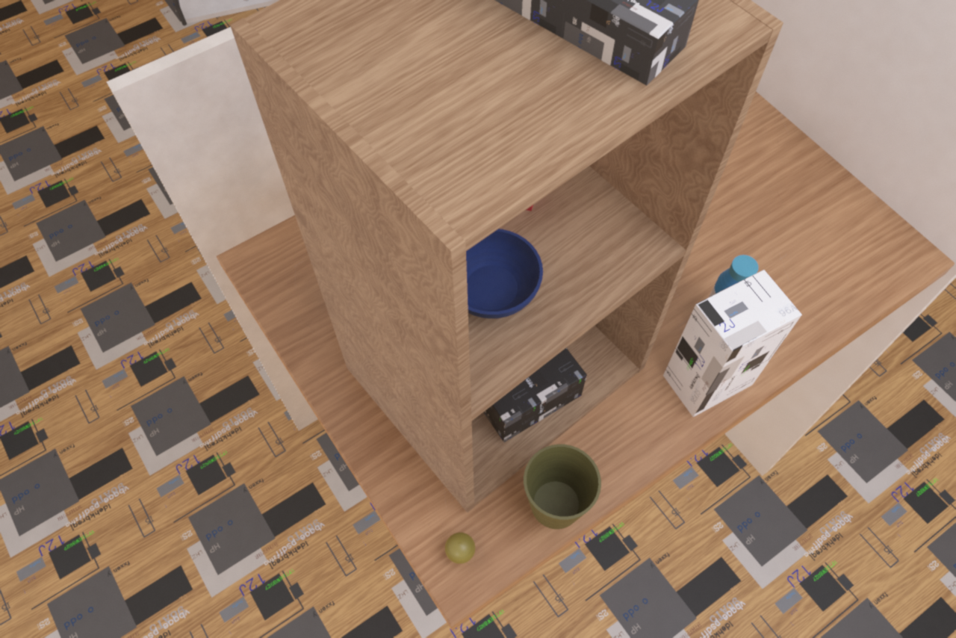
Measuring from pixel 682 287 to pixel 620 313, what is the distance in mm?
159

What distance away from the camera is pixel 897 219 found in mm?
1129

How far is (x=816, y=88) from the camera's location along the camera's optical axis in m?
1.142

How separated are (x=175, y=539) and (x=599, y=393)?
48.11 inches

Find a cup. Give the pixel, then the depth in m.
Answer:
(561, 485), 0.944 m

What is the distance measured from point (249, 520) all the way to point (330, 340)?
94.8 cm

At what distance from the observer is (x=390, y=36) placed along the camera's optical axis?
1.782 ft

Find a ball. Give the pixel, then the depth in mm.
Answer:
(460, 547), 881 mm

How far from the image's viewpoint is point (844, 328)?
1046 mm

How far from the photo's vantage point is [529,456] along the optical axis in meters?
0.954

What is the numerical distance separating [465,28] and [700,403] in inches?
22.46

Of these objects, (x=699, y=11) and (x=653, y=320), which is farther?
(x=653, y=320)

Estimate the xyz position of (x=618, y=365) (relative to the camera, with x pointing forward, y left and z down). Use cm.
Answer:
(101.1, -17.5, 5.8)

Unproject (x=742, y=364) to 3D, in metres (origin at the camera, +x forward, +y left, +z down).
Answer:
(0.898, -0.292, 0.051)

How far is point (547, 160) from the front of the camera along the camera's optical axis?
1.611ft

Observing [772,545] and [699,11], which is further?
[772,545]

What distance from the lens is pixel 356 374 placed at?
0.991 meters

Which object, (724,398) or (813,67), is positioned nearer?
(724,398)

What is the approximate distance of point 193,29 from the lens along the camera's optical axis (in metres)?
2.586
